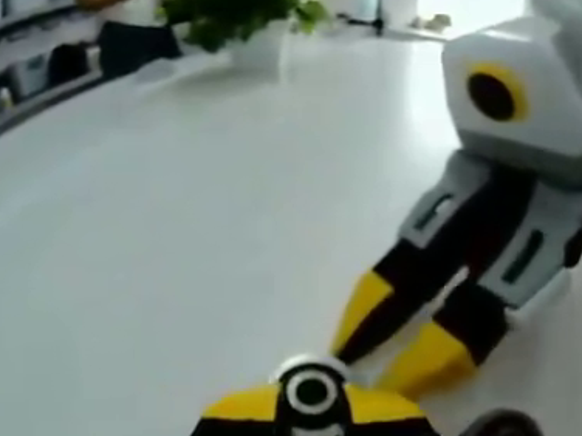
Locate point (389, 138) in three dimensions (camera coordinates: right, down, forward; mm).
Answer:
(116, -95, 370)

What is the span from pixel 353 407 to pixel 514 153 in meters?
0.121

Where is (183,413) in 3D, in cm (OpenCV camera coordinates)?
(-5.2, 9.1, 12.9)

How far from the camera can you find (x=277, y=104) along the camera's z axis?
49.5 cm

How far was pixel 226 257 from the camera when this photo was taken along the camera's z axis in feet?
0.711

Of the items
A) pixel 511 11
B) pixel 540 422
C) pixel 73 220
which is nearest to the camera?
pixel 540 422

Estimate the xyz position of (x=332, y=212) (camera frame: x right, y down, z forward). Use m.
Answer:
(0.032, -0.004, 0.252)

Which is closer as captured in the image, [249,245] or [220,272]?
[220,272]

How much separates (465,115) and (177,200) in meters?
0.236

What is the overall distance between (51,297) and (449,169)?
273 millimetres

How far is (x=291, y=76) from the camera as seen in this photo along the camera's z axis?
668mm

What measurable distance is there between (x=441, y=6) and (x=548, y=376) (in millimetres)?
5181

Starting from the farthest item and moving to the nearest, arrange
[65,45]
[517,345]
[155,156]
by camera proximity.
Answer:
[65,45] > [155,156] > [517,345]

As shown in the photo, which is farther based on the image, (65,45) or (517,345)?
(65,45)

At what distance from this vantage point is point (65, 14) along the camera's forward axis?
1.621m

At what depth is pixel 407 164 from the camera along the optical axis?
314 millimetres

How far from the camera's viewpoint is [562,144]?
89 millimetres

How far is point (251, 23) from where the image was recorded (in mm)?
596

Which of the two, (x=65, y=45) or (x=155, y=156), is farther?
(x=65, y=45)

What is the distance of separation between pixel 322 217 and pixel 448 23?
419.9cm

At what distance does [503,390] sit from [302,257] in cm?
14.7

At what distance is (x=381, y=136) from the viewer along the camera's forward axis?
37.4cm

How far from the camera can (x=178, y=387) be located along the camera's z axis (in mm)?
140
